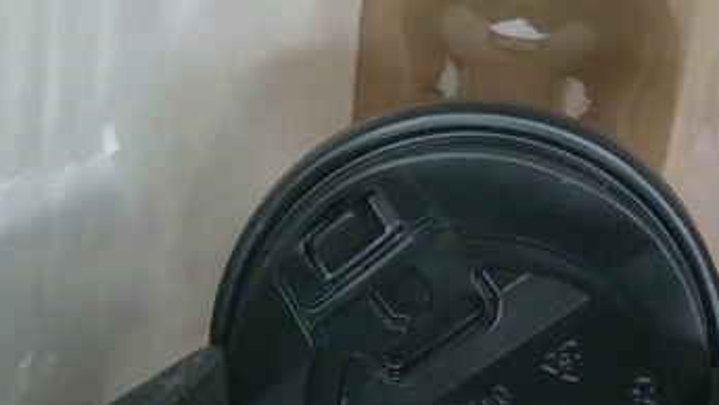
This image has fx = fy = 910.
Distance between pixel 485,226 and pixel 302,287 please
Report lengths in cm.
About 3.0 centimetres.
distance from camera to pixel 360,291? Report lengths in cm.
About 14.1 centimetres.
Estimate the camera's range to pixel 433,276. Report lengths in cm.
About 14.0 centimetres.
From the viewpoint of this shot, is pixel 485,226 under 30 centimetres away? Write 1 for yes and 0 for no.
1
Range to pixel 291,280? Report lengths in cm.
About 14.2 centimetres.
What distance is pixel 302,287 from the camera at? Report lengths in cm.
About 14.2 centimetres.
